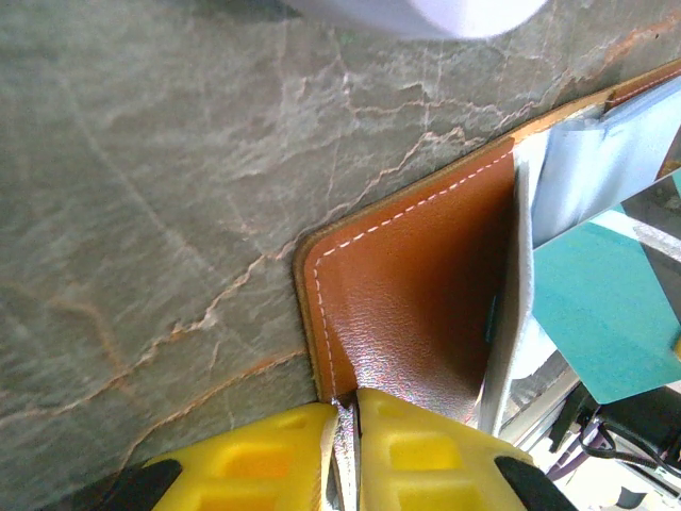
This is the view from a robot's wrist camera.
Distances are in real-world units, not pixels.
spatial distance pixel (270, 417) to pixel (353, 358): 20 millimeters
extra camera distance pixel (353, 358) compared to pixel (69, 425): 33 millimeters
camera range to pixel (413, 274): 88 millimeters
more remote of pixel (431, 175) and pixel (421, 334): pixel (421, 334)
